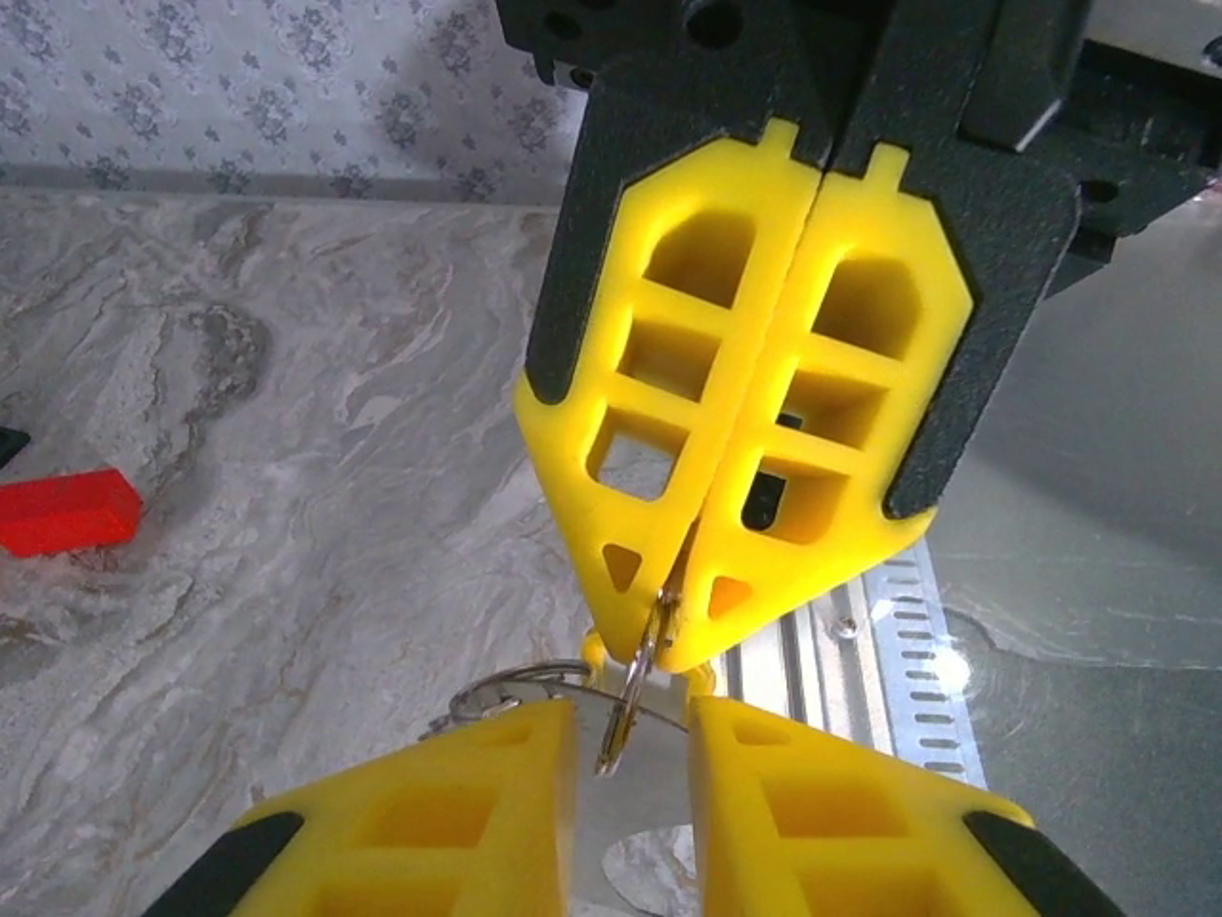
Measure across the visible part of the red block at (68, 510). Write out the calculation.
Real span ≈ 4.0 cm
Edge pixels: (63, 476), (74, 549)
Span in pixels = sqrt((74 - 63)^2 + (549 - 476)^2) = 74 px
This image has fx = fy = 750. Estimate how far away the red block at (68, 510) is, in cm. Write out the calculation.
Depth = focal length * real span / span in pixels = 750 * 4.0 / 74 = 40.5 cm
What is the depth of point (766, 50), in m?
0.08
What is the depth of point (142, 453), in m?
0.45
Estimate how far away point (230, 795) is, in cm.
32.9
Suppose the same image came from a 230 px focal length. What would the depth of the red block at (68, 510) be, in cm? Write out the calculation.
Depth = focal length * real span / span in pixels = 230 * 4.0 / 74 = 12.4 cm
